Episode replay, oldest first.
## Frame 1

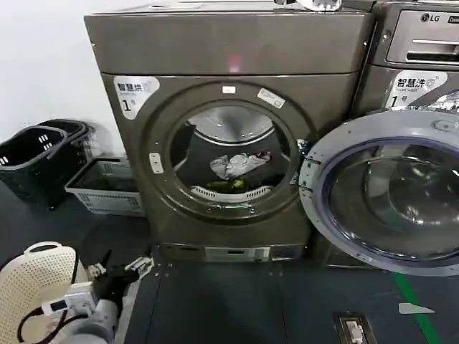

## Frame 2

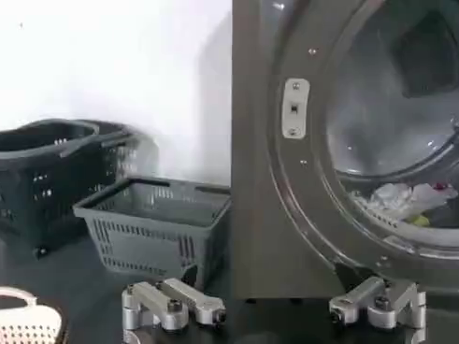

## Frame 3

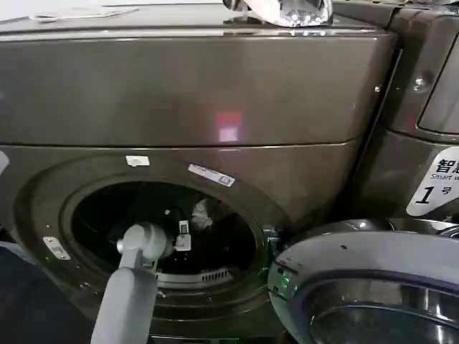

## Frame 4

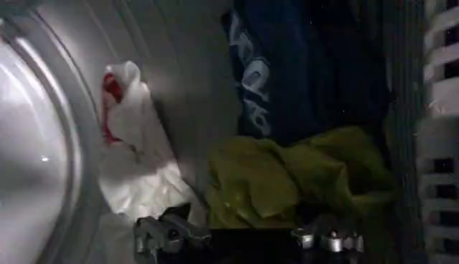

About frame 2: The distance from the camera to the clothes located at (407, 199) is 9 centimetres.
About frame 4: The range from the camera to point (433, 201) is 11 centimetres.
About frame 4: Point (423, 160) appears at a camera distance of 11 centimetres.
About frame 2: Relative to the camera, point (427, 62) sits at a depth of 11 centimetres.
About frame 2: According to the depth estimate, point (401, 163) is 12 centimetres from the camera.
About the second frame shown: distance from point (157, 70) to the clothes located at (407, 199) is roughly 11 centimetres
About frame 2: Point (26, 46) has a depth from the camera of 15 centimetres.
